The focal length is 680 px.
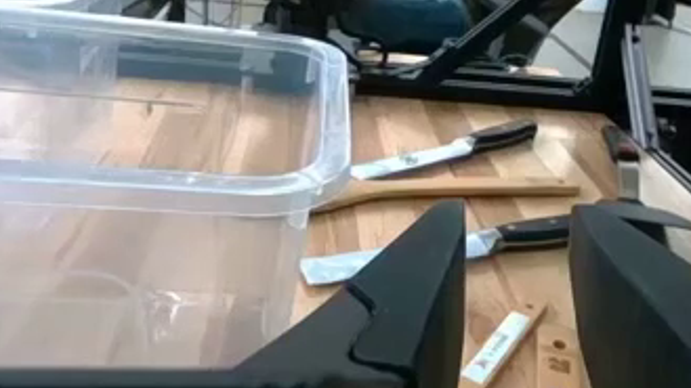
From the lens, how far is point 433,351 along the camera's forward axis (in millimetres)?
70

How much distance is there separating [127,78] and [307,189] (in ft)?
0.637

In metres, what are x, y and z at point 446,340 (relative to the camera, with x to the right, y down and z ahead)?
(0.012, 0.017, 0.081)

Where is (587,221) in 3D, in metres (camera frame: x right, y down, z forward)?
(0.034, 0.004, 0.092)

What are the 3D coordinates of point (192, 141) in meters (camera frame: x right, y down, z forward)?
(-0.079, -0.029, 0.377)

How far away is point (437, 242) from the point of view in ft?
0.295

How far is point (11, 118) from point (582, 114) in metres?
0.704

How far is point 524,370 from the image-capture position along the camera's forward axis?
0.386 meters

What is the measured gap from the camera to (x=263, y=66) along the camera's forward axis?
1.165ft

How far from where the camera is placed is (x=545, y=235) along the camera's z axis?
19.99 inches

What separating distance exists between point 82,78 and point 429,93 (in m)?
0.571

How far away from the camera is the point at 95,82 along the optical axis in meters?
0.370

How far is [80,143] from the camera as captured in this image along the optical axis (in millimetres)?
384

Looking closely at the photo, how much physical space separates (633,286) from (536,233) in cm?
44.6

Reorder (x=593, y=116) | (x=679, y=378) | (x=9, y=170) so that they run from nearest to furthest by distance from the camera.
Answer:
(x=679, y=378), (x=9, y=170), (x=593, y=116)

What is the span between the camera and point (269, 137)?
1.182 ft

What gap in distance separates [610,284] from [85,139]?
34.6cm

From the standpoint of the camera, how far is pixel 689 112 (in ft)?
3.247

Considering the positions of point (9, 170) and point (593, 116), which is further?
point (593, 116)

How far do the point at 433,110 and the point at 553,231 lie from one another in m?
0.353

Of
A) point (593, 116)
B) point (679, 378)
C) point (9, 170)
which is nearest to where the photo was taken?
point (679, 378)

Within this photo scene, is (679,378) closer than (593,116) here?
Yes
